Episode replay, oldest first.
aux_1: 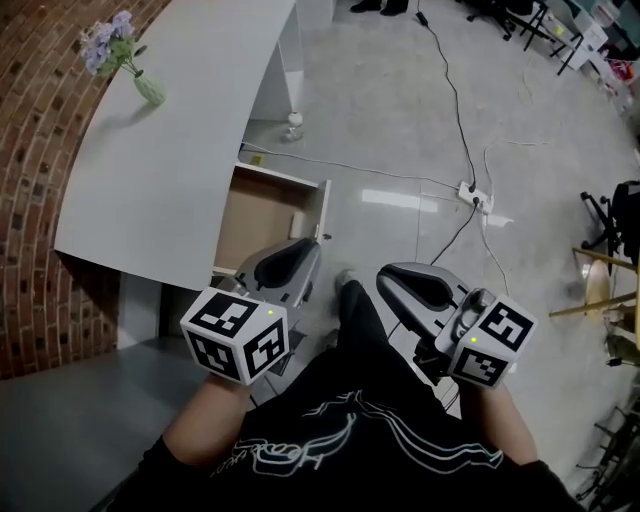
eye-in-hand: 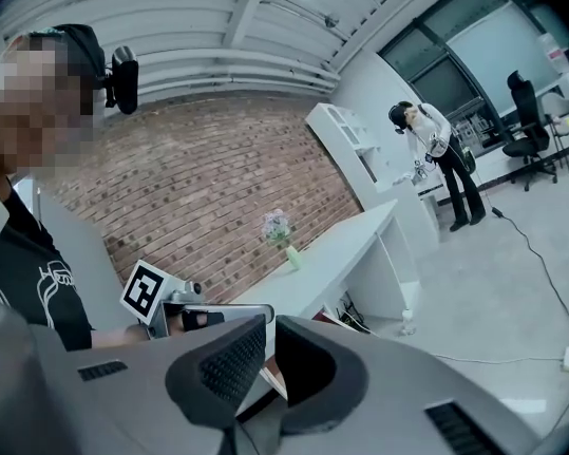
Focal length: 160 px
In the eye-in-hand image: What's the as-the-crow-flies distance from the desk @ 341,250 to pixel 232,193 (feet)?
~2.8 feet.
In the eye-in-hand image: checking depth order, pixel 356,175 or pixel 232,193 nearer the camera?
Pixel 232,193.
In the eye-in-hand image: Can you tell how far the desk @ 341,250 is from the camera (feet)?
~2.5 feet.
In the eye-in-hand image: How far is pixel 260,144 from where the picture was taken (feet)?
~4.6 feet.
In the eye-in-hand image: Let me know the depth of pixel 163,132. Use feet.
~3.2 feet.
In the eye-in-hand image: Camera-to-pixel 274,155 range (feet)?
~4.8 feet.
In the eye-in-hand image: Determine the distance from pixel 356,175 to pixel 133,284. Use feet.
~6.5 feet.
